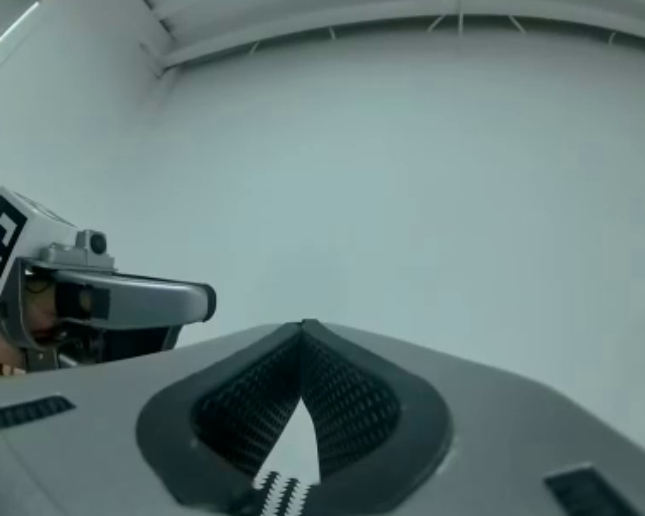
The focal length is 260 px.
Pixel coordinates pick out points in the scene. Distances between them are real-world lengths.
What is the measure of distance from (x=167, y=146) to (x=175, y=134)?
0.305 ft

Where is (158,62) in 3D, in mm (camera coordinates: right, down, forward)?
(-1239, -1414, 1357)

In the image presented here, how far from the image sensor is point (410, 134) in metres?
0.962

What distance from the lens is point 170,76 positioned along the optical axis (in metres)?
1.443

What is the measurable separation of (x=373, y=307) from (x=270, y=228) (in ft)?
1.612

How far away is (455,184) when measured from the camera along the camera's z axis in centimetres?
87.8

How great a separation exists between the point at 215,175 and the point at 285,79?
67.6 centimetres

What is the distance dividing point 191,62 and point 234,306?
184.7 centimetres

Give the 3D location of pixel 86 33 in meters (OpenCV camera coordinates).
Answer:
(-1.440, -1.270, 0.810)

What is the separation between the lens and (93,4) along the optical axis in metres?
0.735

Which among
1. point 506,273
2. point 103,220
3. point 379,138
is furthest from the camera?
point 103,220

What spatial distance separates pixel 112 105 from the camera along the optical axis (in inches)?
46.82

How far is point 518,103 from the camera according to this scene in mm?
858

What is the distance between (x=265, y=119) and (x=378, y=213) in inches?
30.21

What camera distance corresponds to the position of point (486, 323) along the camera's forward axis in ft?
2.499

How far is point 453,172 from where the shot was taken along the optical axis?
88.8 cm

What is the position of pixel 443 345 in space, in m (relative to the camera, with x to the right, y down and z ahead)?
(0.376, 0.284, 0.795)

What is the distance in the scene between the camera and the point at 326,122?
106.5 centimetres

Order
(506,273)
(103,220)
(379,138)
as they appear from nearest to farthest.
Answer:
(506,273) < (379,138) < (103,220)

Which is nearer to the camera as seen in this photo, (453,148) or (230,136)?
(453,148)

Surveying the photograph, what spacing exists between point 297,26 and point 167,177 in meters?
1.173

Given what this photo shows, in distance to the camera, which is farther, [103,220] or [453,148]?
[103,220]

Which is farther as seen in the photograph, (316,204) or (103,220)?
(103,220)
